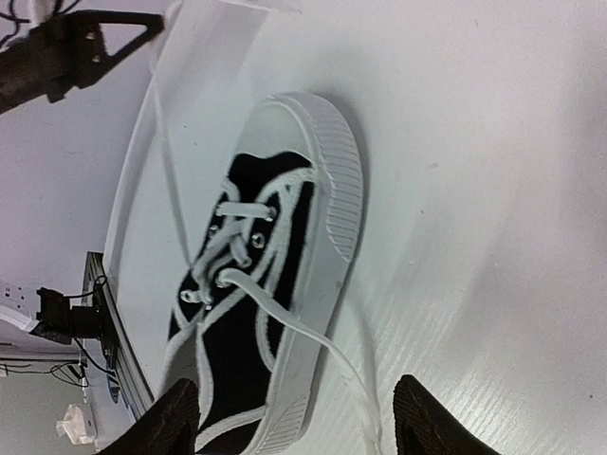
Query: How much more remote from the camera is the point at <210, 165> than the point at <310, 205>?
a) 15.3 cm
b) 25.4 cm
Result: a
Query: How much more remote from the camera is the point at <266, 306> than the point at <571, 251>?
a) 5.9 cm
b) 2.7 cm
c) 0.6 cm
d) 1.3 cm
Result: a
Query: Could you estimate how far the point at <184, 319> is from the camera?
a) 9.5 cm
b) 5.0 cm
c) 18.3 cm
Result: c
